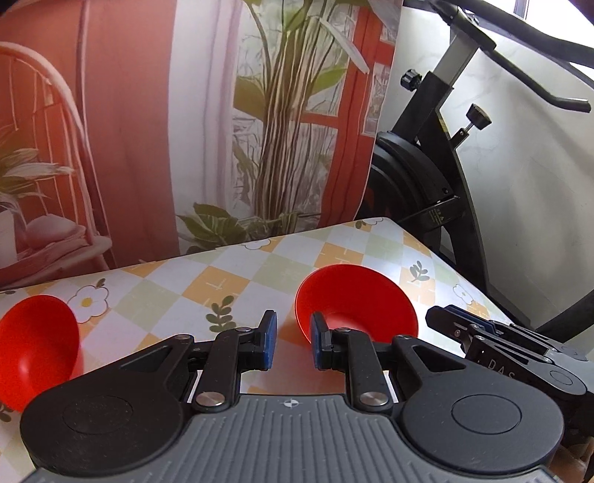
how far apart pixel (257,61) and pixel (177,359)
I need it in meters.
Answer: 0.383 meters.
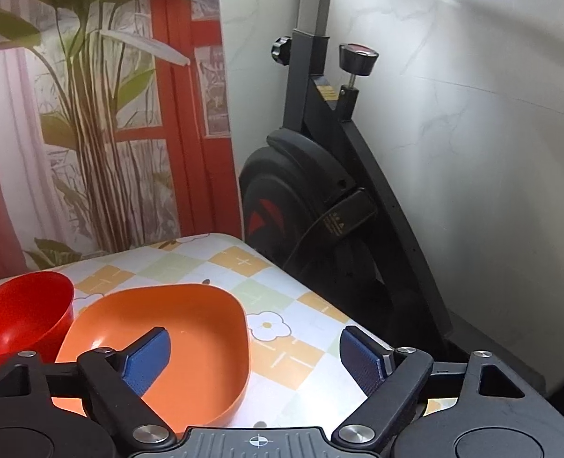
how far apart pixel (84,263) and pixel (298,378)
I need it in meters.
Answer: 0.317 meters.
